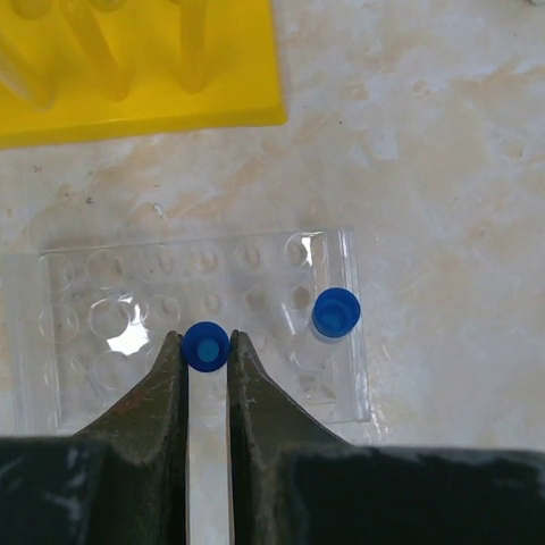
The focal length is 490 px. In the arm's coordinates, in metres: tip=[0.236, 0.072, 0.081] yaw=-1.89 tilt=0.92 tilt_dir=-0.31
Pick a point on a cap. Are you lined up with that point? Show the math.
Cap: pixel (204, 345)
Spot straight below the gripper: (214, 343)
Error right in the image ≈ -0.003 m
Error up in the image ≈ 0.001 m
Image right, in the arm's axes = (cos(yaw), sin(yaw)) = (cos(-1.89), sin(-1.89)) = (-0.314, -0.949)
Image up, in the arm's axes = (-sin(yaw), cos(yaw)) = (0.949, -0.314)
Move = error right × image right + error up × image up = -0.003 × (-0.314, -0.949) + 0.001 × (0.949, -0.314) = (0.002, 0.003) m
New position = tip + move = (0.236, 0.072) + (0.002, 0.003) = (0.238, 0.075) m
Distance to move = √(0.002² + 0.003²) = 0.004 m
Lined up (within 0.02 m)? 0.004 < 0.02, so yes
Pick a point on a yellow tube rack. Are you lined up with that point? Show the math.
Yellow tube rack: pixel (154, 50)
Spot straight below the gripper: (214, 343)
Error right in the image ≈ -0.027 m
Error up in the image ≈ 0.117 m
Image right, in the arm's axes = (cos(yaw), sin(yaw)) = (cos(-1.89), sin(-1.89)) = (-0.314, -0.949)
Image up, in the arm's axes = (-sin(yaw), cos(yaw)) = (0.949, -0.314)
Move = error right × image right + error up × image up = -0.027 × (-0.314, -0.949) + 0.117 × (0.949, -0.314) = (0.120, -0.011) m
New position = tip + move = (0.236, 0.072) + (0.120, -0.011) = (0.356, 0.061) m
Distance to move = √(0.120² + (-0.011)²) = 0.121 m
Lined up (within 0.02 m)? 0.121 ≥ 0.02, so no
